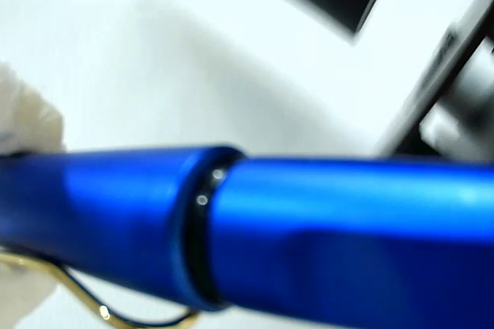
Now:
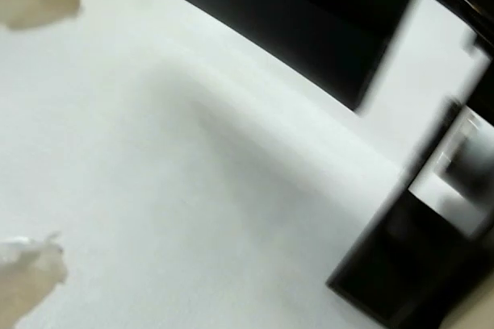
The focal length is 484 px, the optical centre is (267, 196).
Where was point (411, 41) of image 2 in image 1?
out of view
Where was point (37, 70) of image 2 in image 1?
[28, 21]
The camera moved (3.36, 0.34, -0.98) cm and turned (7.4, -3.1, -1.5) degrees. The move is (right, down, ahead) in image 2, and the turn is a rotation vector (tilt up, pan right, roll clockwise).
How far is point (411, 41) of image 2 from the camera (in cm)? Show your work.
Match in image 1: out of view, so can't triangulate
Depth by eye ~ 56.0 cm
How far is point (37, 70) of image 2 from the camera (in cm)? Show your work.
Match in image 1: (28, 21)
Lens distortion: too large to triangulate
Depth by eye ~ 56.6 cm
